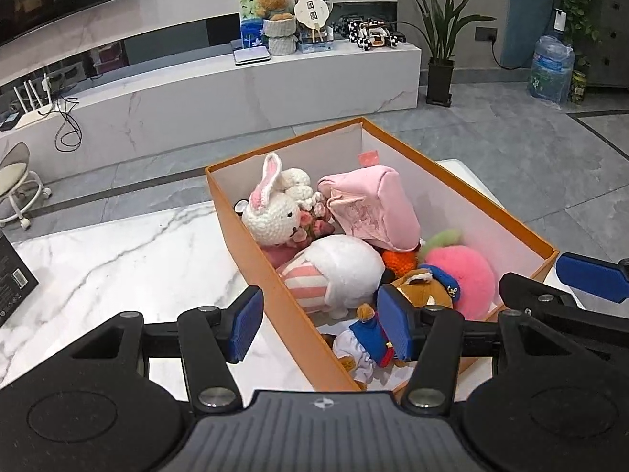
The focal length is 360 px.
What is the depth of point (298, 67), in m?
1.407
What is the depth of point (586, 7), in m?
1.497
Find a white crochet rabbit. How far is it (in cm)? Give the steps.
Pixel: (272, 214)
Edge pixels: (243, 211), (287, 194)
Size in pixels = √((287 − 243)² + (211 − 194)²) = 47 px
Physical size ≈ 4.6 cm
Distance = focal length × physical size ÷ size in pixels = 360 × 4.6 ÷ 47 = 35.2 cm
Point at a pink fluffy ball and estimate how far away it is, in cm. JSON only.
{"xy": [471, 269], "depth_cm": 32.4}
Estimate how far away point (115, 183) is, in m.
1.293
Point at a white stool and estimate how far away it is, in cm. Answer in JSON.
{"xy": [19, 179], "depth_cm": 107.8}
